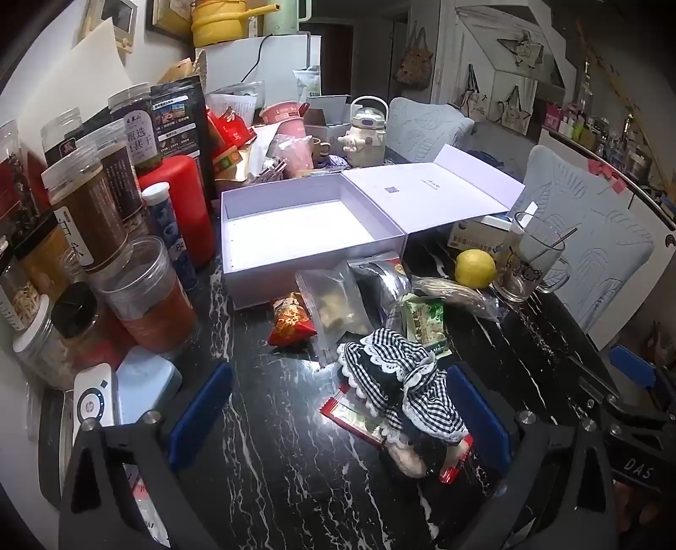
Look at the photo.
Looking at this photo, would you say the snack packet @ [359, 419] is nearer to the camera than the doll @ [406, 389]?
Nope
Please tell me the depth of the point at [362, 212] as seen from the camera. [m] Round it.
About 0.41 m from the camera.
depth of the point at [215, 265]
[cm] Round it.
The depth is 35 cm.
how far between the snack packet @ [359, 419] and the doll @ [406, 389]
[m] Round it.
0.07 m
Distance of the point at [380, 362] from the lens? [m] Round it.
Around 0.19 m.
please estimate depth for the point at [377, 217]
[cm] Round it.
I'd estimate 37 cm.
